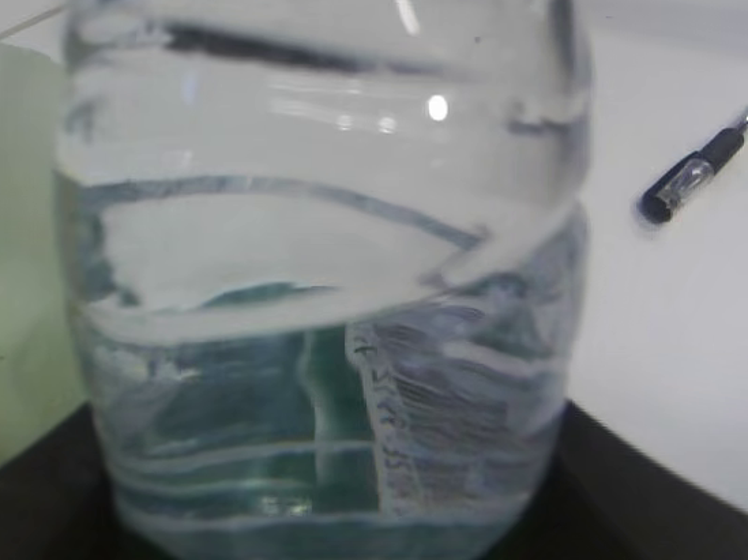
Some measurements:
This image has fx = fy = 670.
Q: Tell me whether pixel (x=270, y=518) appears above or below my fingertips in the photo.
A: below
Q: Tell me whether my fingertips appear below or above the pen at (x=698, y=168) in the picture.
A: below
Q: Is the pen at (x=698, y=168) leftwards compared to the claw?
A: no
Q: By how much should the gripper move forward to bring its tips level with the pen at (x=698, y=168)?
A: about 5.6 inches
